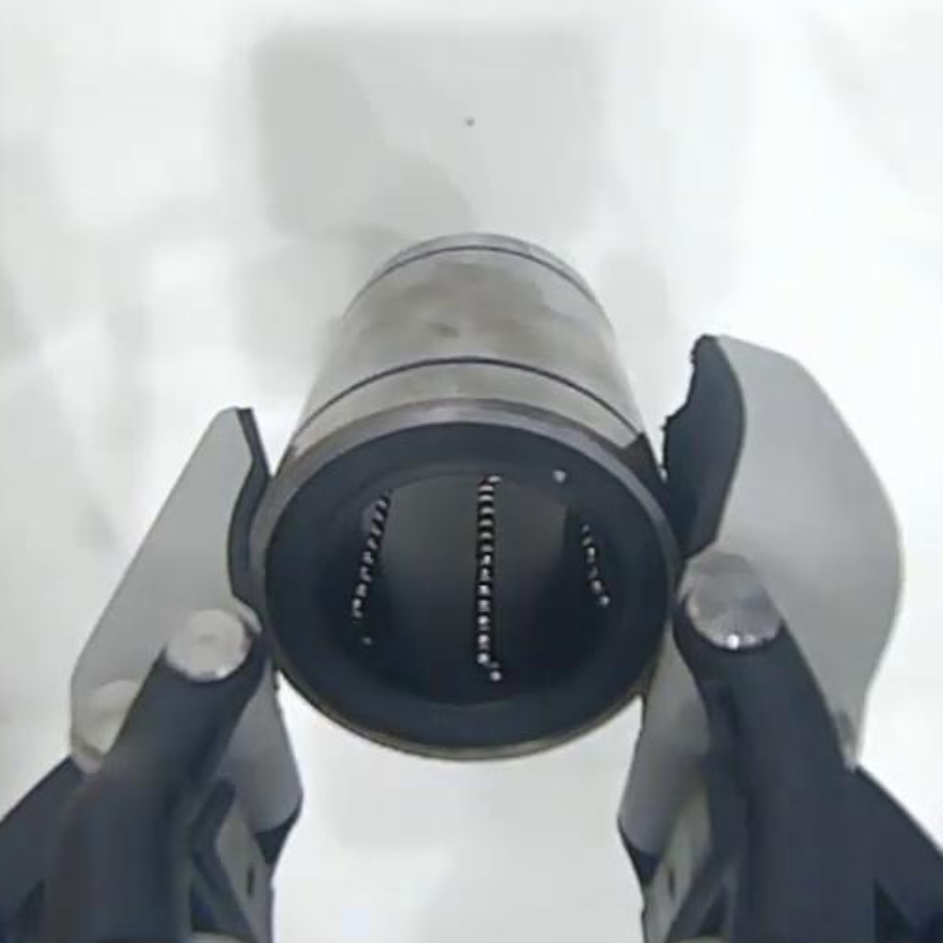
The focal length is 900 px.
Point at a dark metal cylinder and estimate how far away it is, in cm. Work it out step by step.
Location: (466, 551)
Opposite edges: (253, 551), (651, 454)
Size in pixels = √((651 - 253)² + (551 - 454)²) = 410 px
True size ≈ 4.5 cm
Depth = focal length · true size / size in pixels = 900 · 4.5 / 410 = 9.9 cm
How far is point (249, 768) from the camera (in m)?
0.087
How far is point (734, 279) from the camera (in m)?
0.199
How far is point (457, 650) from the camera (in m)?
0.107
